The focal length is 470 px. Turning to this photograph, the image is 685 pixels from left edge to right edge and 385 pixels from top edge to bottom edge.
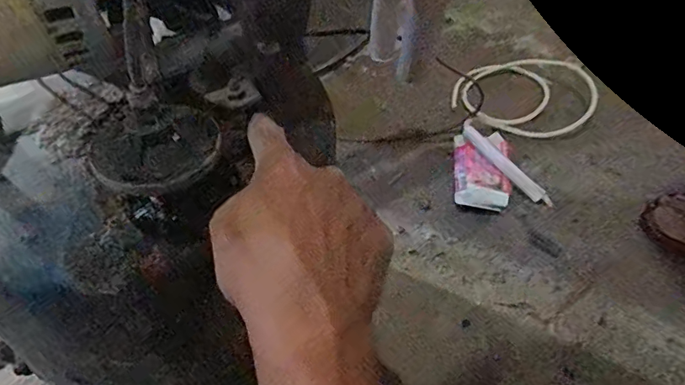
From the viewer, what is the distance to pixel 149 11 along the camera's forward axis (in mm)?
290

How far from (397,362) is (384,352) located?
0.019 m

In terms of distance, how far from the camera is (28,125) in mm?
336

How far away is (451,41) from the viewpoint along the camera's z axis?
3.266 feet

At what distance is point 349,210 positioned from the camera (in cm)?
25.5

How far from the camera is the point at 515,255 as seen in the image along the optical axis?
2.052 ft

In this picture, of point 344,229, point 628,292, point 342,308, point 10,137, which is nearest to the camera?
point 342,308

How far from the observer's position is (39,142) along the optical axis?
32.6 centimetres

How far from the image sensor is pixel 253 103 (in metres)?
0.343

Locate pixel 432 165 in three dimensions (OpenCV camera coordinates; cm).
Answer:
(14.4, -4.4, 75.0)

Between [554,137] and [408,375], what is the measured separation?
459mm

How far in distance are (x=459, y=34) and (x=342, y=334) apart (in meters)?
0.924

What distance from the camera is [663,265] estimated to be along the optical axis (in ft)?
1.976

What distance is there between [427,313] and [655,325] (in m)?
0.267

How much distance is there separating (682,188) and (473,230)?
0.936 ft

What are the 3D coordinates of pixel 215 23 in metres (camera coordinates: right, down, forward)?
(-0.085, -0.114, 0.315)

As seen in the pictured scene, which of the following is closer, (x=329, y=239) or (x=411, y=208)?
(x=329, y=239)

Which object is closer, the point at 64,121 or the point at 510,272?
the point at 64,121

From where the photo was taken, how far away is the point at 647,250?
0.612m

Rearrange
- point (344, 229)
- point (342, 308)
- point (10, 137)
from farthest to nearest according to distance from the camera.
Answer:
point (10, 137)
point (344, 229)
point (342, 308)

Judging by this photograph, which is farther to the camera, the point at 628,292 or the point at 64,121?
the point at 628,292

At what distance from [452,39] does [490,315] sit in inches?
25.06

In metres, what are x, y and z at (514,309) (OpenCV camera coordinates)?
(0.211, 0.144, 0.576)
